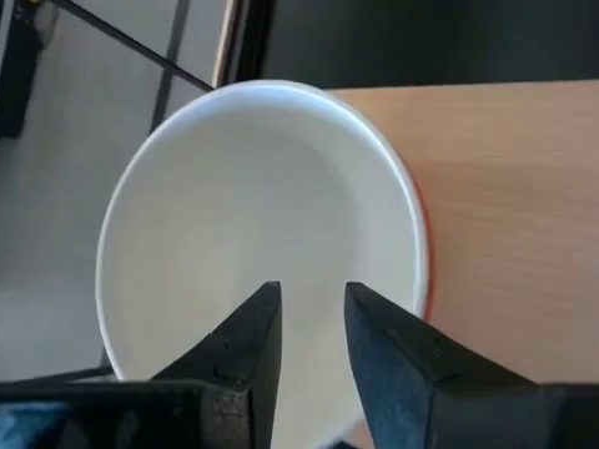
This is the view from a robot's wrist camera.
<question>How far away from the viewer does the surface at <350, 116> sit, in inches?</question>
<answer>6.0 inches</answer>
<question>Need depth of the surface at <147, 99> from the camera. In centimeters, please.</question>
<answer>163.6 centimeters</answer>
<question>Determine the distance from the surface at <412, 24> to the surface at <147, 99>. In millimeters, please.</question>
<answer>1576 millimeters</answer>
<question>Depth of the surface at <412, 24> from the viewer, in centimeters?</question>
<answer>27.9 centimeters</answer>
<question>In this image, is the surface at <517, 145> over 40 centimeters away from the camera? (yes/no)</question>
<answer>no</answer>
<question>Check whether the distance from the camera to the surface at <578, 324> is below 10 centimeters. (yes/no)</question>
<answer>no</answer>
